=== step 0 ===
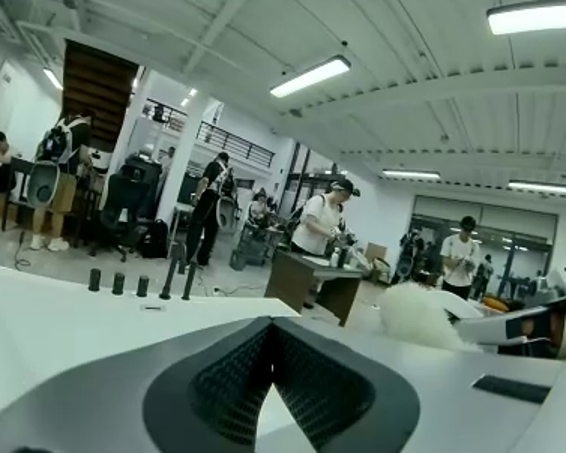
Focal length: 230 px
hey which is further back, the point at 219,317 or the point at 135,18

Farther: the point at 135,18

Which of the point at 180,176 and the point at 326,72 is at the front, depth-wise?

The closer one is the point at 326,72.

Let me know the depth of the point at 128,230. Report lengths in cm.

236 cm.

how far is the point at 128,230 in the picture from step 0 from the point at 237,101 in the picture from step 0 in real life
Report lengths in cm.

It comes to 258 cm.

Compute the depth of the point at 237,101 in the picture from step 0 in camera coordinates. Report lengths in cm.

Close to 334 cm.

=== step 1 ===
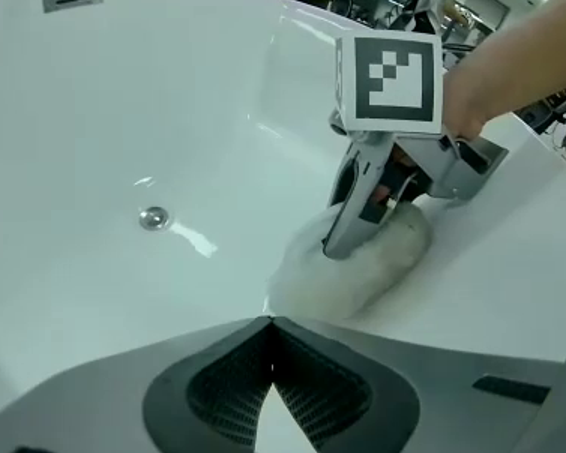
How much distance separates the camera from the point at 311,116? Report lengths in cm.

76 cm, roughly.

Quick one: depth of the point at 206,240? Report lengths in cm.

About 48 cm.

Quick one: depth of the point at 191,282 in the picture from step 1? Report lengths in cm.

Close to 41 cm.

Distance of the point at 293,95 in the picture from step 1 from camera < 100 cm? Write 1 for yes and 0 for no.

1

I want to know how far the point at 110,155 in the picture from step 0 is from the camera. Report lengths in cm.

Depth: 305 cm.

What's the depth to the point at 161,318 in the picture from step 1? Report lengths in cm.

I'd estimate 36 cm.

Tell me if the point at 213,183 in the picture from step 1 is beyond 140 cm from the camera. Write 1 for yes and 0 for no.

0

